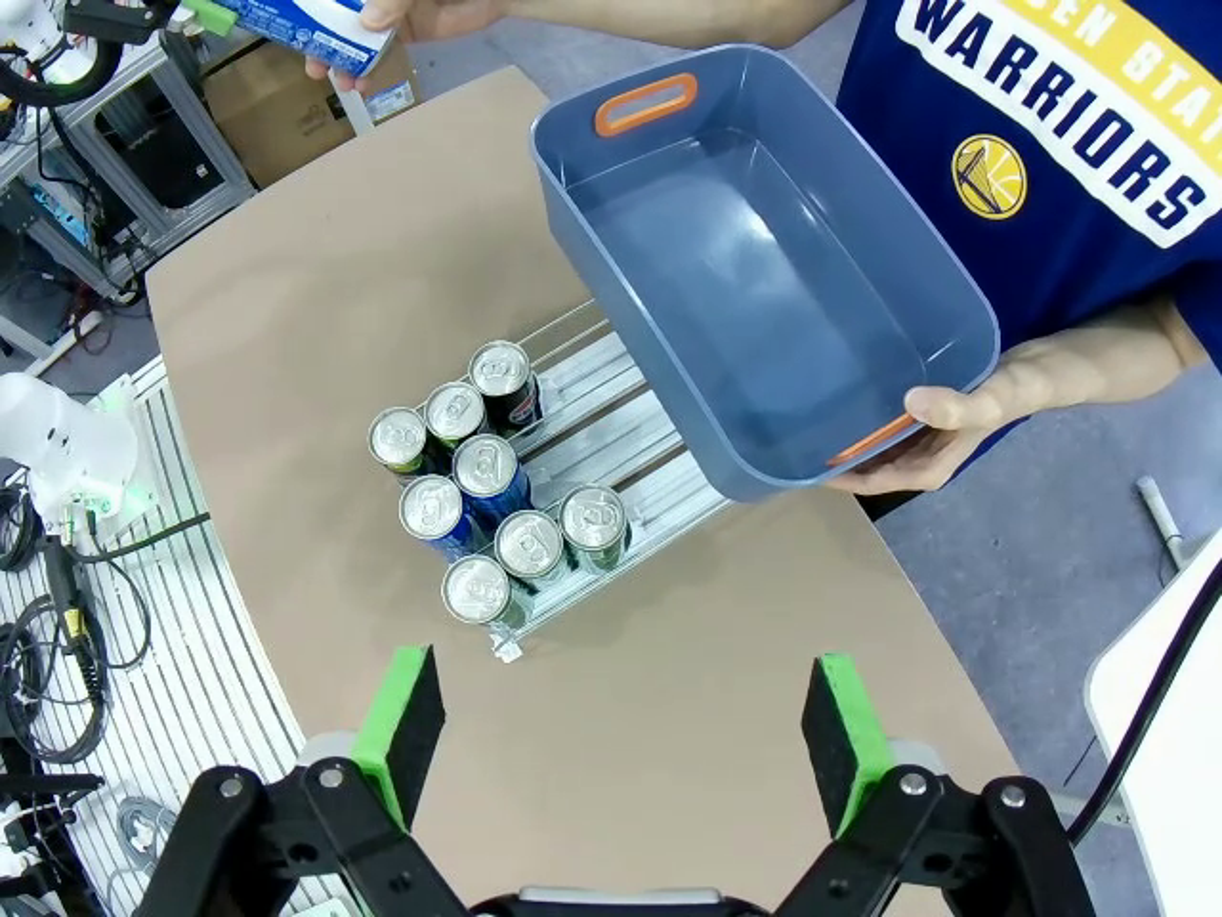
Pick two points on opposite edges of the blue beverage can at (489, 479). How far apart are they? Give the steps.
Actual span ≈ 4.8 cm
Edge pixels: (464, 493), (518, 464)
Span in pixels = √((518 − 464)² + (493 − 464)²) = 61 px
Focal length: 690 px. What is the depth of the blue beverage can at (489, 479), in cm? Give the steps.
Distance from the camera = focal length × actual span ÷ span in pixels = 690 × 4.8 ÷ 61 = 54.3 cm
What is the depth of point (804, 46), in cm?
194.0
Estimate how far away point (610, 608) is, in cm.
64.1
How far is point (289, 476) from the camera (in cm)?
68.6
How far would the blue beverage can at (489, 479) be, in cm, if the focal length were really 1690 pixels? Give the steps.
Distance from the camera = focal length × actual span ÷ span in pixels = 1690 × 4.8 ÷ 61 = 133.0 cm
